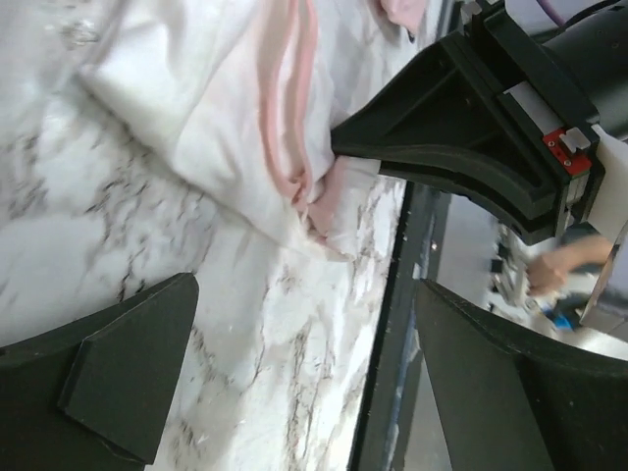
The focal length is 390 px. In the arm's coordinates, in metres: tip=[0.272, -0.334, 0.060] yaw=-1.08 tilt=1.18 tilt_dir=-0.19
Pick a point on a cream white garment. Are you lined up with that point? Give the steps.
Cream white garment: pixel (180, 68)
Where the gripper would land if it went straight down: (222, 278)
Error right in the picture: about -0.034 m
Error up in the picture: about 0.078 m
Picture right, in the arm's axes = (cos(yaw), sin(yaw)) = (cos(-1.08), sin(-1.08)) = (0.471, -0.882)
Picture up, in the arm's axes = (-sin(yaw), cos(yaw)) = (0.882, 0.471)
Move = error right * picture right + error up * picture up = -0.034 * (0.471, -0.882) + 0.078 * (0.882, 0.471) = (0.053, 0.067) m
Target = tip + move = (0.272, -0.334) + (0.053, 0.067) = (0.325, -0.267) m
Length of the move = sqrt(0.053^2 + 0.067^2) = 0.085 m
Lined up (within 0.02 m)? 0.085 >= 0.02, so no
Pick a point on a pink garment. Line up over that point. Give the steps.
Pink garment: pixel (399, 17)
Where the gripper would land if it went straight down: (222, 278)
Error right in the picture: about 0.157 m
Error up in the picture: about 0.171 m
Picture right, in the arm's axes = (cos(yaw), sin(yaw)) = (cos(-1.08), sin(-1.08)) = (0.471, -0.882)
Picture up, in the arm's axes = (-sin(yaw), cos(yaw)) = (0.882, 0.471)
Move = error right * picture right + error up * picture up = 0.157 * (0.471, -0.882) + 0.171 * (0.882, 0.471) = (0.225, -0.058) m
Target = tip + move = (0.272, -0.334) + (0.225, -0.058) = (0.497, -0.392) m
Length of the move = sqrt(0.225^2 + (-0.058)^2) = 0.232 m
Already lined up (within 0.02 m)? 0.232 >= 0.02, so no
